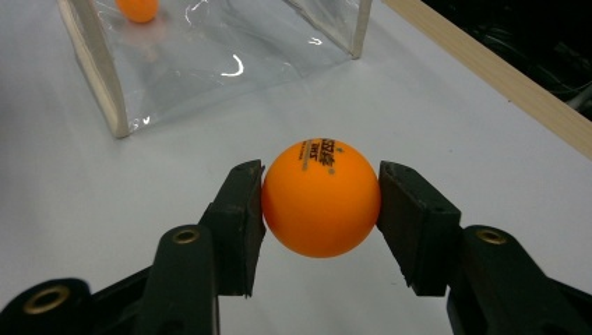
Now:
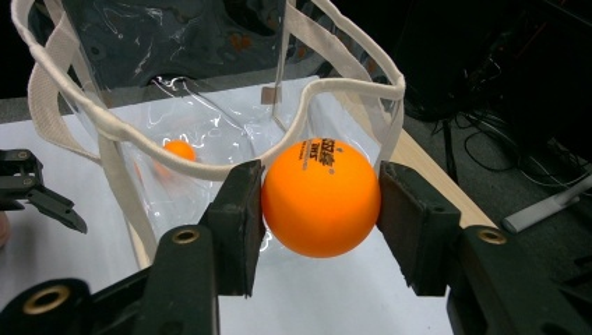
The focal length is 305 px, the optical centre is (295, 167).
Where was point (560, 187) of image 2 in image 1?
[572, 93]
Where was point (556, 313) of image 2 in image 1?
on the gripper
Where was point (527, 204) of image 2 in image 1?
hidden
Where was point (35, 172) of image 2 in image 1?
moved
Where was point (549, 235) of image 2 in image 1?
hidden
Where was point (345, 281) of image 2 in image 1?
[348, 112]
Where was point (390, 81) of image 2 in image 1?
out of view
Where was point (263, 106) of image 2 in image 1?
out of view
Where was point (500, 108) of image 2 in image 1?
[506, 19]
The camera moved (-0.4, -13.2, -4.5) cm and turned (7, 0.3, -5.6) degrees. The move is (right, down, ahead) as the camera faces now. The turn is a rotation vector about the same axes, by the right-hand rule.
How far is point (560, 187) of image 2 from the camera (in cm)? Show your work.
Match in image 1: (572, 93)
Lens distortion: small
With the camera's turn undone = (572, 93) rotated by (-7, -0.3, 5.6) degrees = (569, 158)
Parallax in y = 158 - 187 = -29 px
Pixels from centre = 158 - 167 = -9 px
Depth = (focal length * move down - pixels from centre * move ahead) / parallax = (305 * (-13.2) - (-9) * (-4.5)) / (-29) = (-4026 - 40.5) / (-29) = -4066.5 / (-29) = 140.2 cm
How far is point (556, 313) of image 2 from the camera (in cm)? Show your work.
Match in image 1: it moves with the camera, so can't triangulate
Estimated depth: about 4.7 cm
